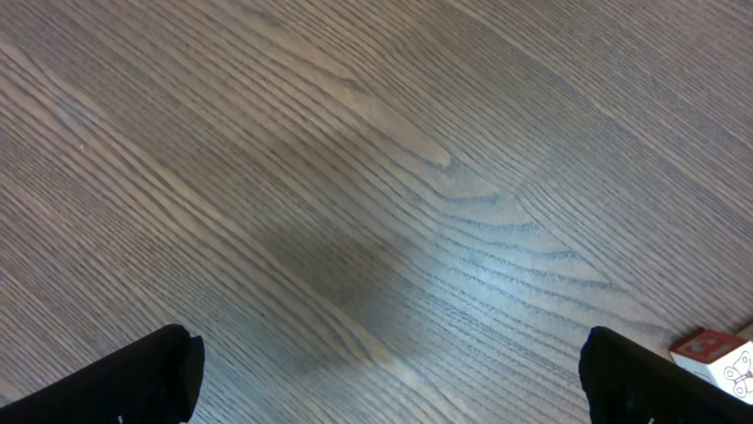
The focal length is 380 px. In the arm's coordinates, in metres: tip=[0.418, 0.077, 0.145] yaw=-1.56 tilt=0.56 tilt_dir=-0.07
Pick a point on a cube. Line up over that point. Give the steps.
Cube: pixel (712, 353)
Going straight down, the gripper lands at: (365, 288)
Gap right in the picture ≈ 0.206 m
Gap up in the picture ≈ -0.036 m
Picture right, in the arm's axes = (cos(yaw), sin(yaw)) = (cos(-1.56), sin(-1.56)) = (0.011, -1.000)
Picture up, in the arm's axes = (-sin(yaw), cos(yaw)) = (1.000, 0.011)
Move = gap right × picture right + gap up × picture up = 0.206 × (0.011, -1.000) + (-0.036) × (1.000, 0.011) = (-0.034, -0.206) m
New position = tip + move = (0.418, 0.077) + (-0.034, -0.206) = (0.384, -0.129) m
Distance to move = √((-0.034)² + (-0.206)²) = 0.209 m
Lined up to begin with (within 0.02 m)? 0.209 ≥ 0.02, so no
